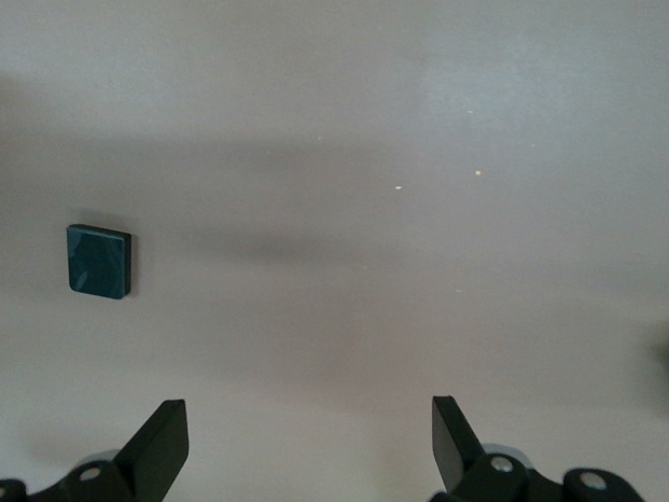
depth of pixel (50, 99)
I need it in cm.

Pixel (50, 99) sits about 47 centimetres away.

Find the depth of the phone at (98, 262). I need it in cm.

The depth is 50 centimetres.

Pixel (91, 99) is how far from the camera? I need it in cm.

Approximately 46 centimetres.

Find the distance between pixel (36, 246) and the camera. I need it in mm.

About 523 millimetres from the camera.

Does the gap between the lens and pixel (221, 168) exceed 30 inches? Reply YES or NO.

NO.

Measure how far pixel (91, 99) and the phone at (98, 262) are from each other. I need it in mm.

Roughly 185 millimetres in a straight line.

